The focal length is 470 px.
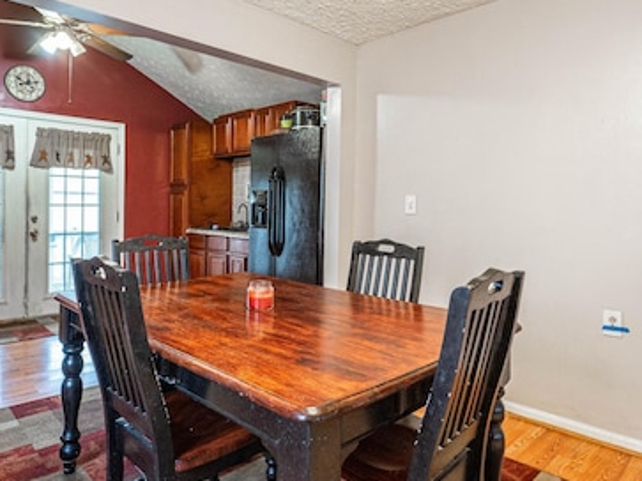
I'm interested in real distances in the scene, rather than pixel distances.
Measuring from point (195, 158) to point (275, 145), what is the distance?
1.80m

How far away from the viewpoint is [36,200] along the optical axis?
472 centimetres

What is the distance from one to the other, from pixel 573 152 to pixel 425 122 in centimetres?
93

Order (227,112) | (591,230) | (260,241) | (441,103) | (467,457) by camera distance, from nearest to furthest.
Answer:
(467,457)
(591,230)
(441,103)
(260,241)
(227,112)

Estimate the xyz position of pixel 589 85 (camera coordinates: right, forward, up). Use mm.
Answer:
(1376, 2366, 798)

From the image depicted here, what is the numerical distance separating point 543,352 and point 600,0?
6.08 ft

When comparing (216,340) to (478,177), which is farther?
(478,177)

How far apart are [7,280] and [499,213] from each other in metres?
4.58

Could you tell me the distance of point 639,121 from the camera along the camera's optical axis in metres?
2.23

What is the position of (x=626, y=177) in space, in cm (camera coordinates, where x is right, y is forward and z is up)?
(149, 229, 31)

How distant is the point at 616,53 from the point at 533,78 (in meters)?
0.40

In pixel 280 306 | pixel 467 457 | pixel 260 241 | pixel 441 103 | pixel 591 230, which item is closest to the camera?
pixel 467 457

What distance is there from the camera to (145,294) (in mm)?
2068

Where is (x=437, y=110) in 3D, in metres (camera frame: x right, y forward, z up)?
(0.75, 2.97, 0.84)

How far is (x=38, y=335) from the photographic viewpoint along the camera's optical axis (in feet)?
13.8

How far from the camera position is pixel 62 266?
16.3ft

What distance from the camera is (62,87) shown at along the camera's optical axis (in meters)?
4.74

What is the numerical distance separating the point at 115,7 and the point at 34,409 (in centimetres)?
221

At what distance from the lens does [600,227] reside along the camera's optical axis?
2386 millimetres

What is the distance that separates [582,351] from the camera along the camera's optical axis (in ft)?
8.13

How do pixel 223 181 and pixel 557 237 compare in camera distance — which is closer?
pixel 557 237

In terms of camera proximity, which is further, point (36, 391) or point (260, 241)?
point (260, 241)

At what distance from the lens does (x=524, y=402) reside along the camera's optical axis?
2.72 m
